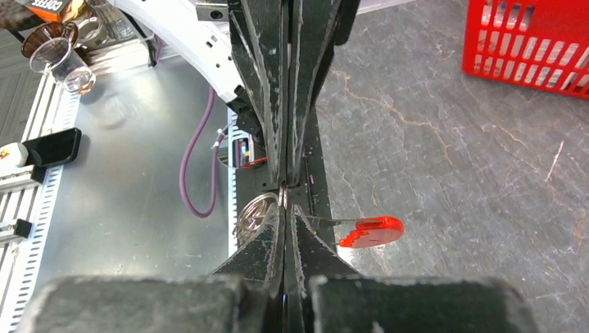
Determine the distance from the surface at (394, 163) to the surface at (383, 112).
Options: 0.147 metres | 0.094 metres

0.094 metres

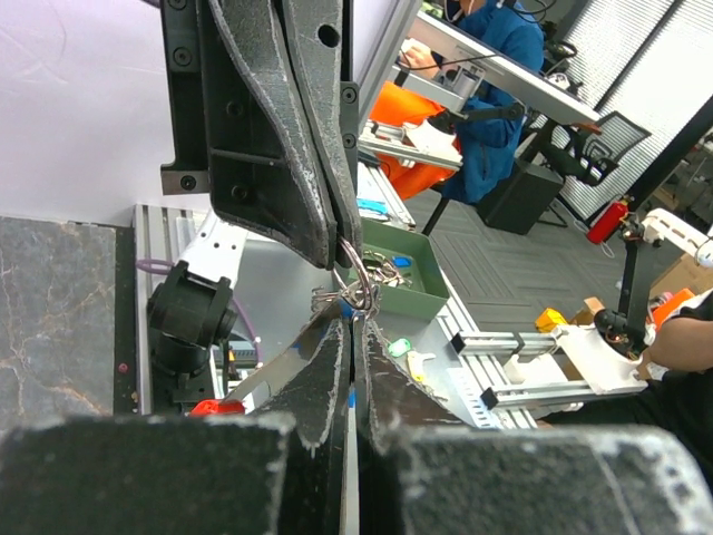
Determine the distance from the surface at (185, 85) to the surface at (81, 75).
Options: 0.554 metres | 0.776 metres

0.554 metres

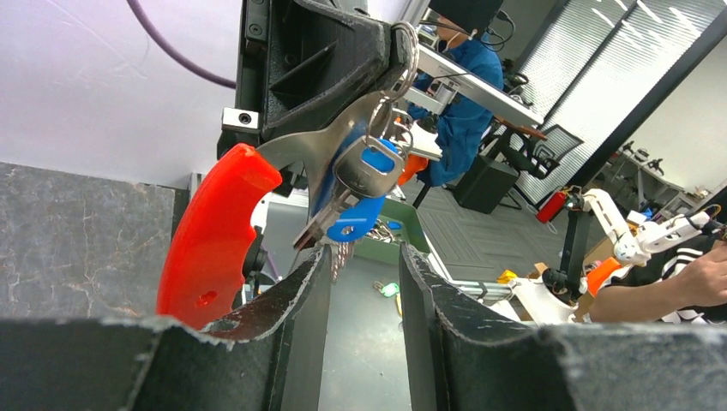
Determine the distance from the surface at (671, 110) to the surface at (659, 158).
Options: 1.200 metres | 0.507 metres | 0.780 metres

0.507 metres

